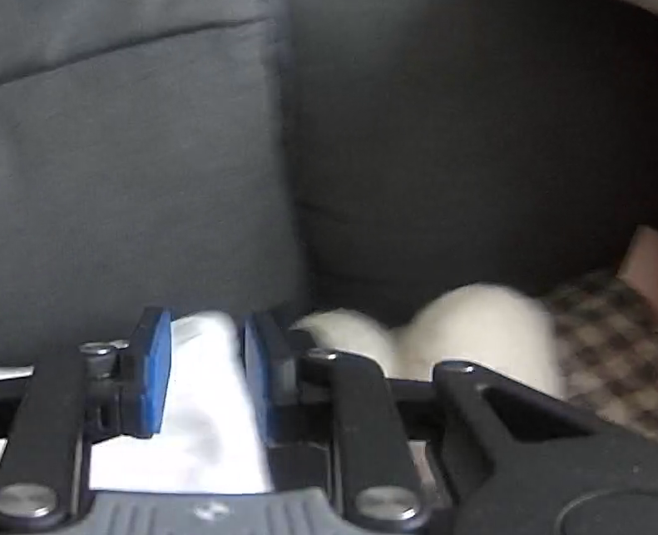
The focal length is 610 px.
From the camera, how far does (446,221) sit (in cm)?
43.7

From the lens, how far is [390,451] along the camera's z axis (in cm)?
7.2

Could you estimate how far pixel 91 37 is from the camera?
1.127 ft

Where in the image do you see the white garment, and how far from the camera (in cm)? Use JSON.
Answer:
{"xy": [203, 421], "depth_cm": 22.4}

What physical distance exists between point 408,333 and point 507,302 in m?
0.060

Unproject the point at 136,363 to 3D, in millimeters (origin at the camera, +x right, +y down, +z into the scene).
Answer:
(-32, 17, 100)

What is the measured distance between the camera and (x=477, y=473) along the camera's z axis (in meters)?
0.072

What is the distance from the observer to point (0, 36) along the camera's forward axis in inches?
12.98

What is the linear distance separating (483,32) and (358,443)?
41.1 centimetres

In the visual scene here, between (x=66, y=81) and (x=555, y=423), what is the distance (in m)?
0.350

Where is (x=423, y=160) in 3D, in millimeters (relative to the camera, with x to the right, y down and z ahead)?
(67, -73, 428)

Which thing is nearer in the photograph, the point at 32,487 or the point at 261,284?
the point at 32,487

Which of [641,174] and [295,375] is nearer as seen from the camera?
[295,375]

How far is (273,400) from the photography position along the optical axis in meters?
0.095

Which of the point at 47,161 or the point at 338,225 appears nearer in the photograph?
the point at 47,161

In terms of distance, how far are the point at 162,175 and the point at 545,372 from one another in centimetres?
25.8

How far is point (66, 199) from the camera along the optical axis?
1.114 ft

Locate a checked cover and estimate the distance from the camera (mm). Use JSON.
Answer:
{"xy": [644, 354], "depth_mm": 395}

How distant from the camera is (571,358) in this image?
401mm
